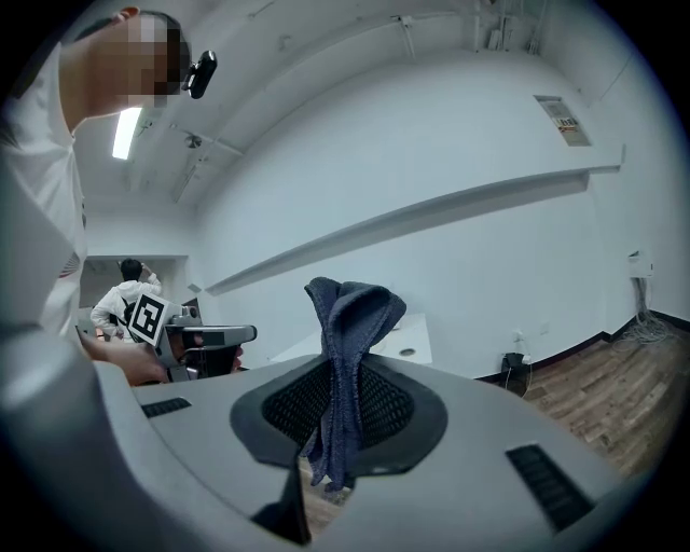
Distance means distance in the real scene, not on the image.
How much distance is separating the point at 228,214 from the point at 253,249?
859mm

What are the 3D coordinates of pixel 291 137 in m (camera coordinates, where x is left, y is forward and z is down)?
(0.566, 1.411, -1.464)

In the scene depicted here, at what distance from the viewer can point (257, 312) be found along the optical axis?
195.4 cm

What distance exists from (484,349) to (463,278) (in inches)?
23.40

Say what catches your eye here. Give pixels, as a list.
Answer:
- dark blue cloth [348,345]

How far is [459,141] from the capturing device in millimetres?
824

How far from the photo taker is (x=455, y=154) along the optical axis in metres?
0.85

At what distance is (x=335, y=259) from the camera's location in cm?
144.3

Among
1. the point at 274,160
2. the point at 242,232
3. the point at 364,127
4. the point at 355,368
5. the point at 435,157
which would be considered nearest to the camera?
the point at 355,368

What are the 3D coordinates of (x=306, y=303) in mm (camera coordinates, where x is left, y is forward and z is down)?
(378, 1602, 307)

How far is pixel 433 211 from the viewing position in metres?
1.09

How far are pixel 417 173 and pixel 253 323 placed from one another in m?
2.46

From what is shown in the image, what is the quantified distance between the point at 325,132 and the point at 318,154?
259 millimetres

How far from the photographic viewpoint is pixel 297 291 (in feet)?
5.40

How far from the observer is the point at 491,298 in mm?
936

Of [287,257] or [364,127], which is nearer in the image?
[364,127]

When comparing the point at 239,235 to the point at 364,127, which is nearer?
the point at 364,127

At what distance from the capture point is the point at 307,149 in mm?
1330
